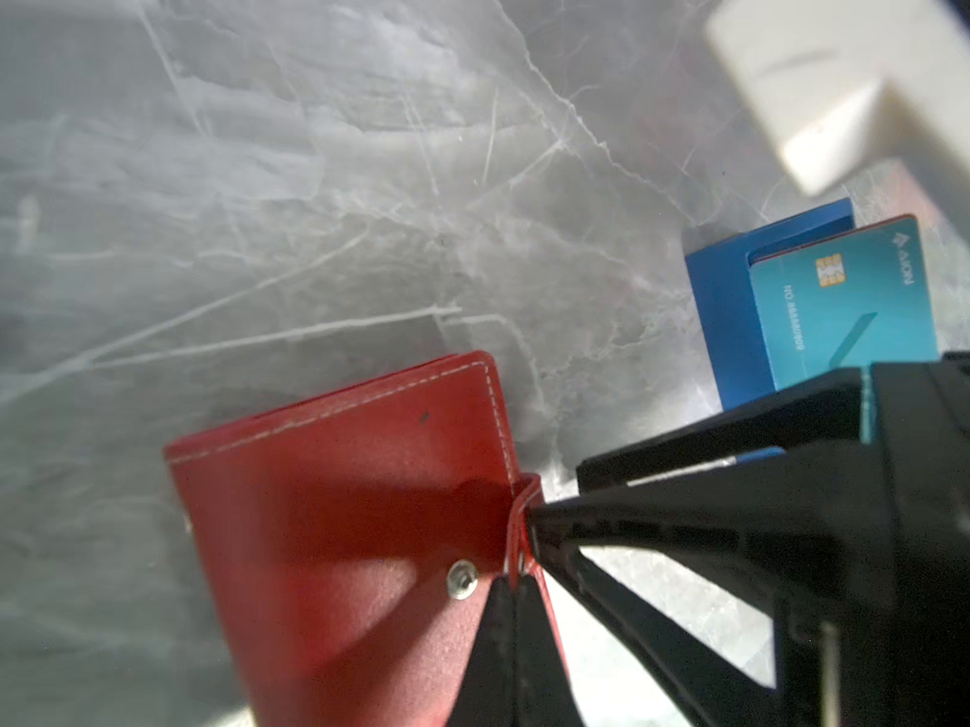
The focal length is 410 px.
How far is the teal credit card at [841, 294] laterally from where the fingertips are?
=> Right by 5.1 in.
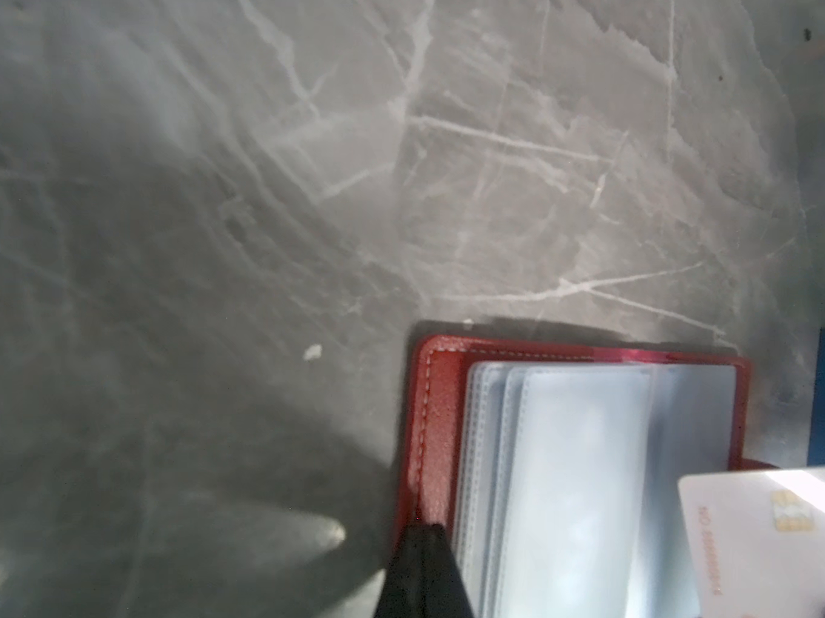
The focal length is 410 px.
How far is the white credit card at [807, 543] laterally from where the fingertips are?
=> Right by 4.4 in.
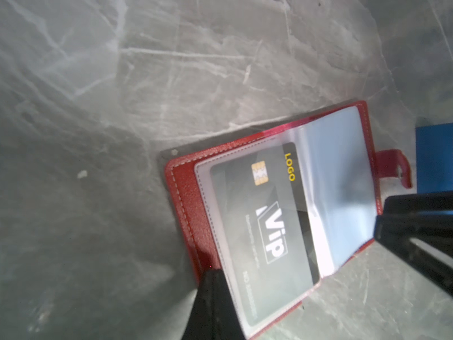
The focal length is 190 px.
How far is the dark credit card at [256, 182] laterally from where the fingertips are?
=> Right by 0.9 in.
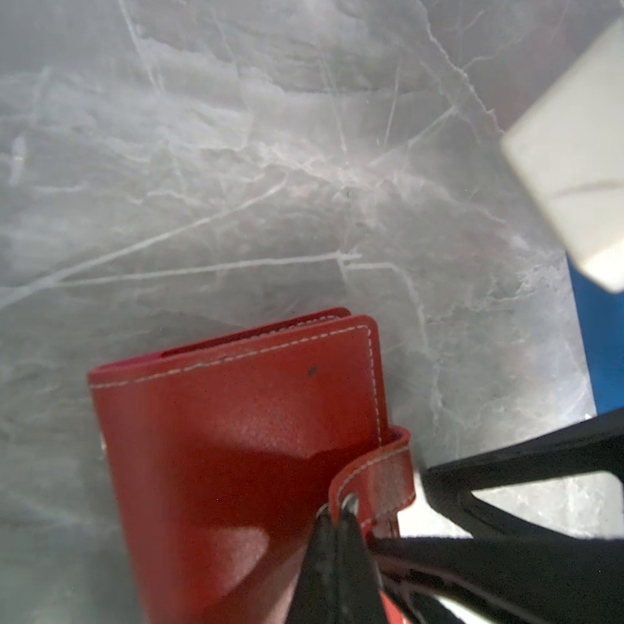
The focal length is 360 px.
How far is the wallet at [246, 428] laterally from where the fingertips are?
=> Left by 0.8 in.
